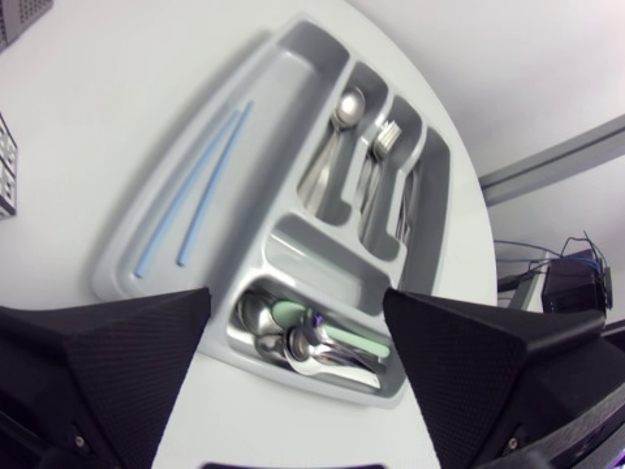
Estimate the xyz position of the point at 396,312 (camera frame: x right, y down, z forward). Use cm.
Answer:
(2.9, 2.7, 9.8)

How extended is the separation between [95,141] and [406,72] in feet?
1.804

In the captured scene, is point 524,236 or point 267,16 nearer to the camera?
point 267,16

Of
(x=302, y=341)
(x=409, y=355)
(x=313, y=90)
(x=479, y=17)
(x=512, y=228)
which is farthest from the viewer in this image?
(x=512, y=228)

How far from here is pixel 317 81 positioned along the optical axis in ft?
1.109

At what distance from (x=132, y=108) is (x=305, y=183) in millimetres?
177

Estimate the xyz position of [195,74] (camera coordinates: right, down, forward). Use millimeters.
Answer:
(-116, -159, 249)

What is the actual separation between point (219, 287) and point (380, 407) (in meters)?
0.188

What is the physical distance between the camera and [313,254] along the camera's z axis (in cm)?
25.8

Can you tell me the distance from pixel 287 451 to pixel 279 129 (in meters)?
0.311

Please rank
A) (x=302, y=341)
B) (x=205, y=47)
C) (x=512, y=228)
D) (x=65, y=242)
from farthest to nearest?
(x=512, y=228)
(x=205, y=47)
(x=302, y=341)
(x=65, y=242)

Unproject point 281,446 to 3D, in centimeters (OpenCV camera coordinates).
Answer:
(-2.4, 18.6, 21.1)

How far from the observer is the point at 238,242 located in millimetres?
221

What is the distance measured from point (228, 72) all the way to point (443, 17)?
51.3 cm

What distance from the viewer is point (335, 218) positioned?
0.262m

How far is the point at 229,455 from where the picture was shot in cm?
18.5

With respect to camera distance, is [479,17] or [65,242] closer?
[65,242]

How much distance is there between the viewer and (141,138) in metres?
0.207

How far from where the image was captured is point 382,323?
0.821 ft

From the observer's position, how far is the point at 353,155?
1.009 feet

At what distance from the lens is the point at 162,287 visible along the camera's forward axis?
0.633 ft

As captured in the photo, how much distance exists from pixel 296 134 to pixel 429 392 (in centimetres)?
25.1

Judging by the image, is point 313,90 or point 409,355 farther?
point 313,90
